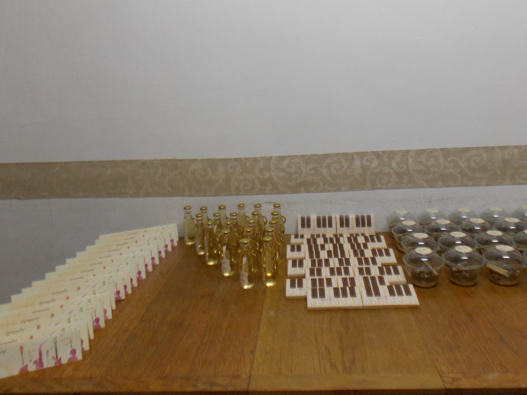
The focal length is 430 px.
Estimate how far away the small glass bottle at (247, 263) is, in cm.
135.3
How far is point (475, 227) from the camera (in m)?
1.533
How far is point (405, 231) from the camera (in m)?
1.529
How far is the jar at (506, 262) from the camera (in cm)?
132.4
